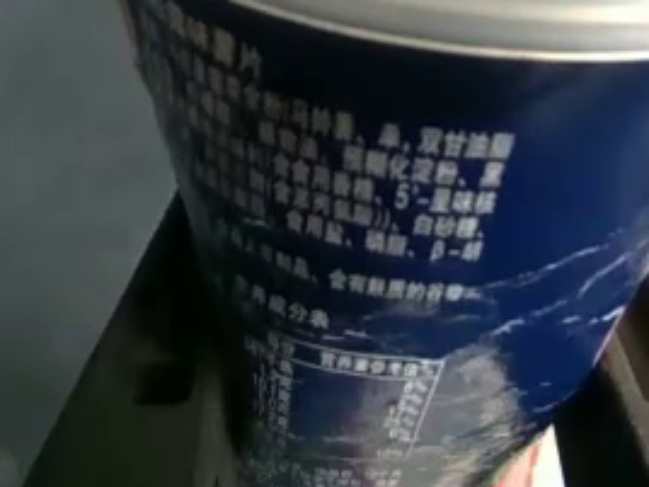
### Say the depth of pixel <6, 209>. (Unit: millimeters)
303 millimeters

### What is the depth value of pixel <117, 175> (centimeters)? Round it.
32 centimeters

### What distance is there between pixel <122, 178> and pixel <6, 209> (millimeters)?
45 millimeters

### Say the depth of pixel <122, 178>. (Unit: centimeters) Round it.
32 centimeters

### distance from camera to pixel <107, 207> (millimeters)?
307 millimeters

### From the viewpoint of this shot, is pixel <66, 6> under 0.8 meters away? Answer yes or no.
Yes

